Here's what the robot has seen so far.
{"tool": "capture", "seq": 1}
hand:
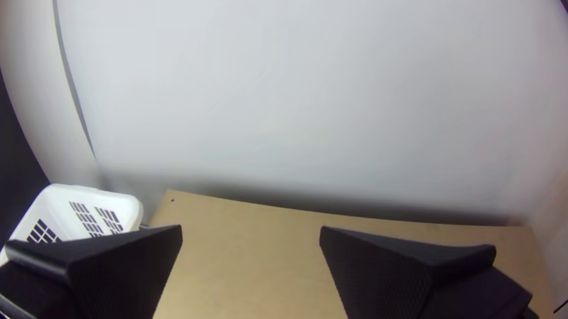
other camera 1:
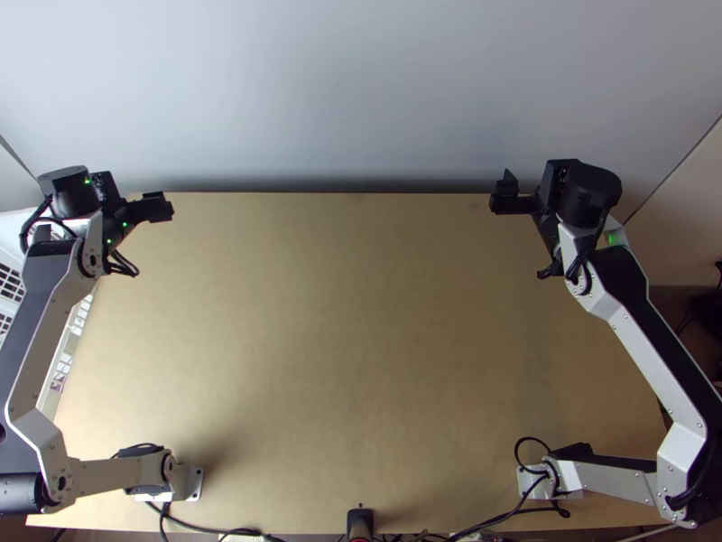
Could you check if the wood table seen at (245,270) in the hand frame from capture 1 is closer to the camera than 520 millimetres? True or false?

true

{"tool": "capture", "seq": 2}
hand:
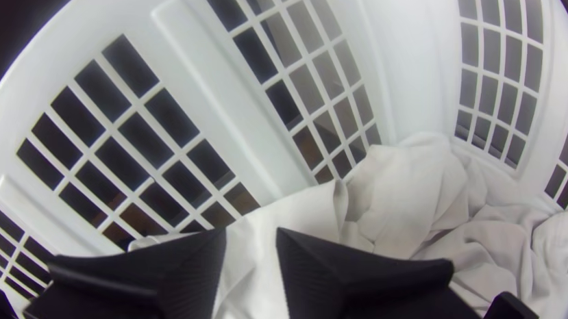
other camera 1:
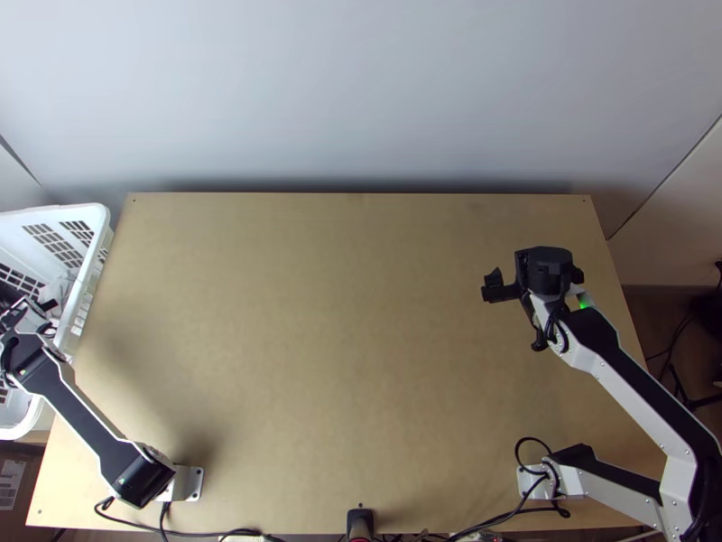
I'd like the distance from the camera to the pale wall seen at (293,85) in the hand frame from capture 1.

Looks like 425 millimetres.

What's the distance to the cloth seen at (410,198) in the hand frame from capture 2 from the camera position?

The cloth seen at (410,198) in the hand frame from capture 2 sits about 157 millimetres away.

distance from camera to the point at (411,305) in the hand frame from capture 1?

Looks like 49 millimetres.

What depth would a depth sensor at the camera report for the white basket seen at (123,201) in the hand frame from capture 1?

It's roughly 381 millimetres from the lens.

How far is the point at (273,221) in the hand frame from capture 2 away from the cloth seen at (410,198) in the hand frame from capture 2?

About 104 millimetres apart.

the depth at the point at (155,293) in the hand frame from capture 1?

The depth is 70 millimetres.

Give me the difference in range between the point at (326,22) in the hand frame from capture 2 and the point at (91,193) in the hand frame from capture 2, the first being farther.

44 millimetres more distance.

